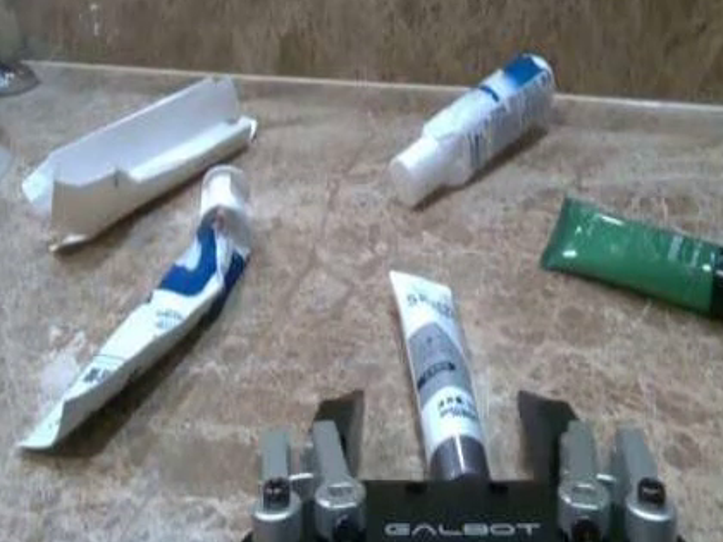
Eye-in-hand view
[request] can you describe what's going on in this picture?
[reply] a robot gripper is reaching in over a brown, stone-patterned surface with several squeeze tubes scattered on it. one tube is flattened and crumpled, and there's an open white folded piece of card or paper near the back left. a tube with a dark grey cap lies between the gripper's fingers.
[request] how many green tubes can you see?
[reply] there's just one green tube.
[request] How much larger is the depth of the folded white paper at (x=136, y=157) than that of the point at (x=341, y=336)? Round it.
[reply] 4 in.
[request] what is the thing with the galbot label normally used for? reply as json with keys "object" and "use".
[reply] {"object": "robot gripper", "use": "grasping and moving objects"}
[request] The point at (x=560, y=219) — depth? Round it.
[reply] 12 in.
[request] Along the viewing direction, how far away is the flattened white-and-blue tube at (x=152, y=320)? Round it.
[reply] 11 in.
